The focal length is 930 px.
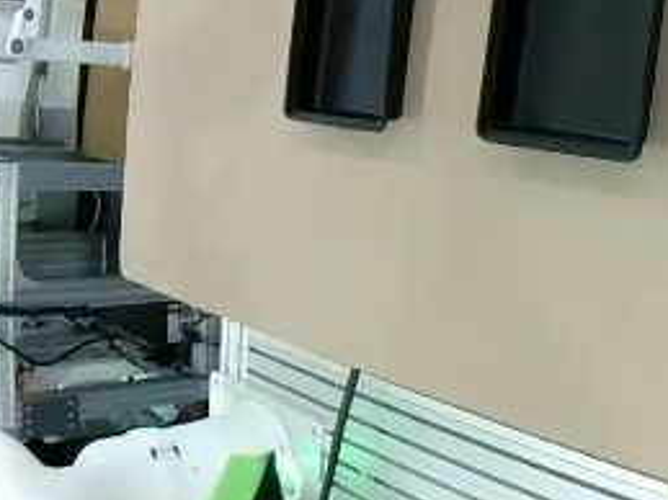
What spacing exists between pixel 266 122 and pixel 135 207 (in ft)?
0.957

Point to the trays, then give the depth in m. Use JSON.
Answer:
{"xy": [354, 14], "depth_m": 0.795}

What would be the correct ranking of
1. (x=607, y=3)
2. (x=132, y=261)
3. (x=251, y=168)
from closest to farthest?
(x=607, y=3) → (x=251, y=168) → (x=132, y=261)

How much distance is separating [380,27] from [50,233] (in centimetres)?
212.9

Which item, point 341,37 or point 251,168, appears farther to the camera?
point 251,168

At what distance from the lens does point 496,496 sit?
870 millimetres

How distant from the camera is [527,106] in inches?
25.61

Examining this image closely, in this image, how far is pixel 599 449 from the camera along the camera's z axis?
0.616 metres

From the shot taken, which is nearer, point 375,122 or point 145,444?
point 375,122

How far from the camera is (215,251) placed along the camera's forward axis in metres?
0.981

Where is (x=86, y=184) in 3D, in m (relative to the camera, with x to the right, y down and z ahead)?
(-0.602, -0.153, 2.178)

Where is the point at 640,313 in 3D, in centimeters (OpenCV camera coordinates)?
(20.2, 4.3, 58.7)

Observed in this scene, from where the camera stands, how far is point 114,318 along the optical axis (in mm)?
2538

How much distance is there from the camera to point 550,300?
0.645 meters

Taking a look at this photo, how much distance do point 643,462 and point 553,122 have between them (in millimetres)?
248

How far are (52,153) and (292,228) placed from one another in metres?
1.735

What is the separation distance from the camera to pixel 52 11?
2495 millimetres

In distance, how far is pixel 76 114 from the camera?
8.204ft
